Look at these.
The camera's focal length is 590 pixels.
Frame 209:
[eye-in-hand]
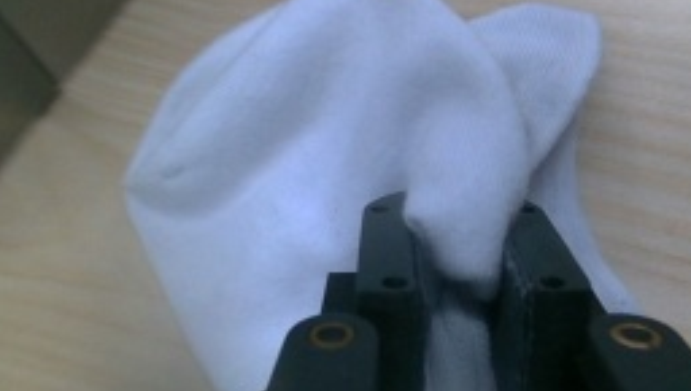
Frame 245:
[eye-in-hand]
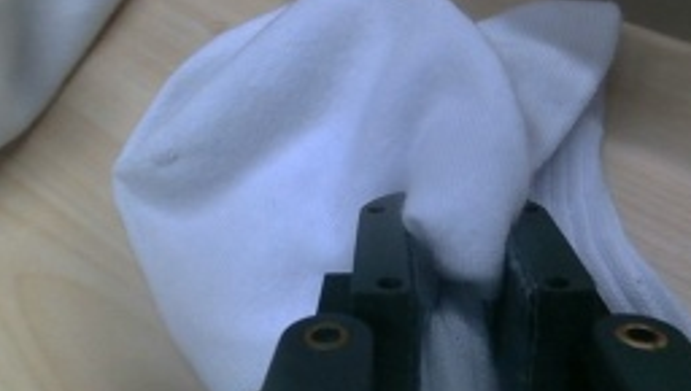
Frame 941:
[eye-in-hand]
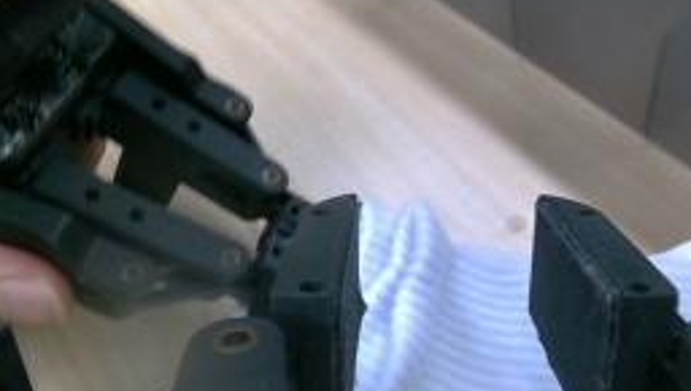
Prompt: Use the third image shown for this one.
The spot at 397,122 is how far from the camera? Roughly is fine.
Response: Approx. 9 in.

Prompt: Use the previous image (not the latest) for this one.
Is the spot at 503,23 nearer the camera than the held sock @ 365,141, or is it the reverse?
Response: The held sock @ 365,141.

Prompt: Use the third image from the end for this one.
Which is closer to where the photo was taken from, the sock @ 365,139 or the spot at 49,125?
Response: The sock @ 365,139.

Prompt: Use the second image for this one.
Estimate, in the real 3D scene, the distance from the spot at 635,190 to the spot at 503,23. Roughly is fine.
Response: Approx. 2 in.

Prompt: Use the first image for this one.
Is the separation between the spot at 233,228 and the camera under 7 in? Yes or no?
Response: Yes.

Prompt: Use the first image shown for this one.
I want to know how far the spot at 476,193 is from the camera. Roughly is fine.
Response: Approx. 4 in.

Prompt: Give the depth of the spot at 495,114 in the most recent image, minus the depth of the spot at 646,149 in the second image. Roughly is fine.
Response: 3 in.

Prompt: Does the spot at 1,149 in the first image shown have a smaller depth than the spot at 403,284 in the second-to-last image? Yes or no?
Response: No.

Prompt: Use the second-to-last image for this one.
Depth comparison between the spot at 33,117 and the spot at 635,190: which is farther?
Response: The spot at 33,117.

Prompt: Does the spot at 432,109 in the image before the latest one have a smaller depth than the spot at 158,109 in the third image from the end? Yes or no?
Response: Yes.

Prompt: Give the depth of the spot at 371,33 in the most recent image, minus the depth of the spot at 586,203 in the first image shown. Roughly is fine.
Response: 5 in.

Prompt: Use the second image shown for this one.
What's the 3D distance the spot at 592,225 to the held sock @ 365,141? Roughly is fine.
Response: Approx. 2 in.

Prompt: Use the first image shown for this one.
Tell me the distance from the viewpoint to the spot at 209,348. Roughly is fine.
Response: Approx. 4 in.

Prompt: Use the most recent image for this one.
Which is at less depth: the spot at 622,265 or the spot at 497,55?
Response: The spot at 622,265.

